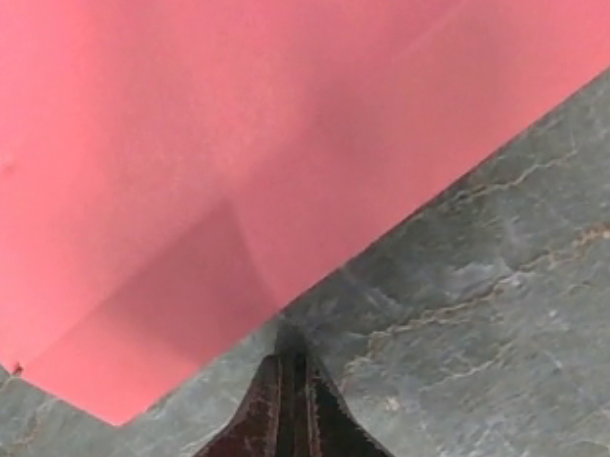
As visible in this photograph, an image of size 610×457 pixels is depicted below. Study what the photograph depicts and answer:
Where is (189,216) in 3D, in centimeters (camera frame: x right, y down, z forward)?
(-1.7, -0.2, 11.5)

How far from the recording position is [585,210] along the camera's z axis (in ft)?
0.426

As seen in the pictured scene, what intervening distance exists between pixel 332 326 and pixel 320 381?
18 mm

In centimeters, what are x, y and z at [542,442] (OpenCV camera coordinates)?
(4.6, 4.1, 14.5)

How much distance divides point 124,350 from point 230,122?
0.149ft

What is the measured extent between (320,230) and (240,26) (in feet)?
0.102

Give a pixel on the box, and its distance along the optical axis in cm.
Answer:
(210, 71), 10.7 cm

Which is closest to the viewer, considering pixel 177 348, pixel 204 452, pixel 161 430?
pixel 204 452

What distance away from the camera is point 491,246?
0.135 metres

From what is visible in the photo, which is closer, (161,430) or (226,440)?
(226,440)

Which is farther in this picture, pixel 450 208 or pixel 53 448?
pixel 53 448

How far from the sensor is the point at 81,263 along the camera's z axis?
4.75 inches

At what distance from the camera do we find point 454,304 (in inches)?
5.50

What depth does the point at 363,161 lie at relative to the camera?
109 mm

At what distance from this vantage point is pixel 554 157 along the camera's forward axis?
0.128m

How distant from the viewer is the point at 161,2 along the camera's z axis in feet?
0.346

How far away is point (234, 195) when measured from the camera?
4.44 inches
